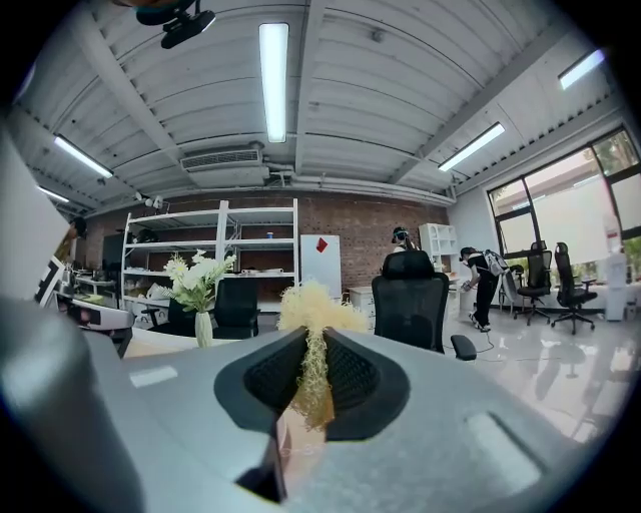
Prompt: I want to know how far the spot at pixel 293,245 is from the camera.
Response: 6.7 feet.

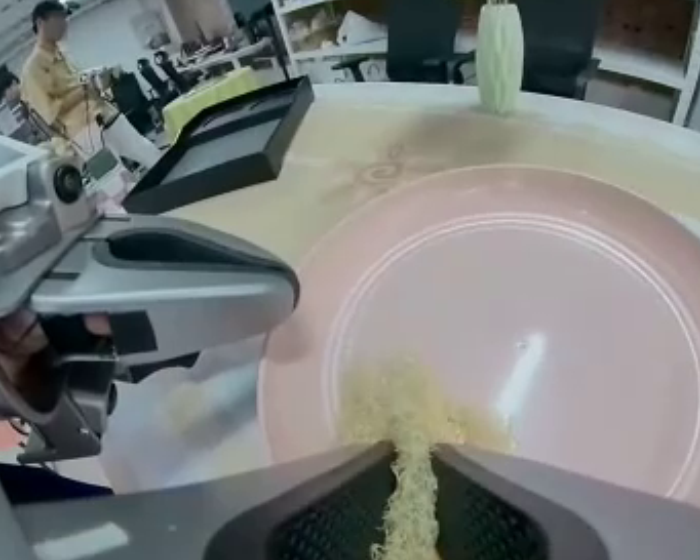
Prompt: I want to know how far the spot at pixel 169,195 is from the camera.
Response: 1.2 feet.

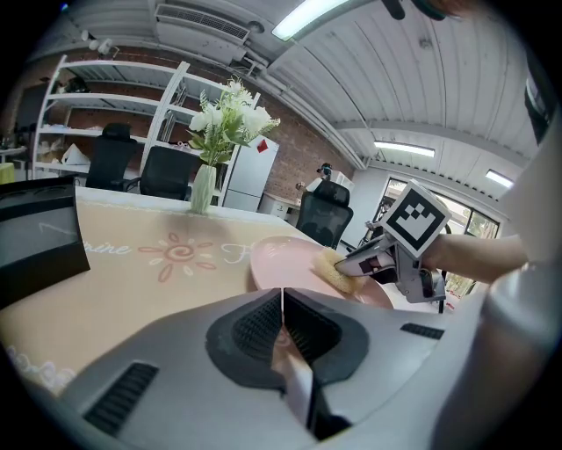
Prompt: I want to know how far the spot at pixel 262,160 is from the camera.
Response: 5.7 feet.

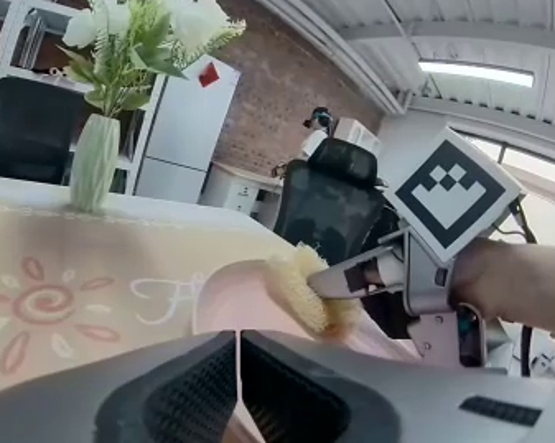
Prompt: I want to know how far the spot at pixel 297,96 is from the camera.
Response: 9.5 feet.

